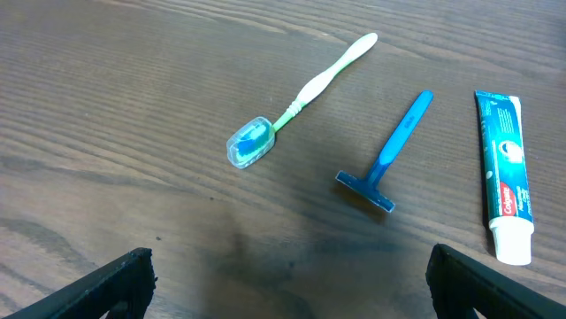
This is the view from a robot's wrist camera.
Measured at the fingertips, my distance to the teal Colgate toothpaste tube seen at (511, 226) is 0.155 m.
The green toothbrush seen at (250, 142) appears at a camera distance of 0.196 m.
With respect to the gripper tips, the lateral displacement of the green toothbrush is 0.023 m to the left.
